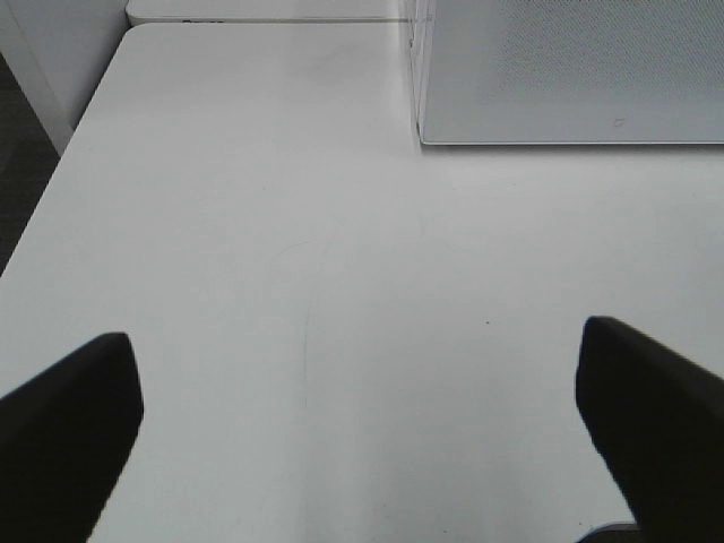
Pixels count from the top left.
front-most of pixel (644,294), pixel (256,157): pixel (644,294)
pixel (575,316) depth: 0.430 m
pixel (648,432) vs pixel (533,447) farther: pixel (533,447)
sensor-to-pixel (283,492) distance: 0.349 m
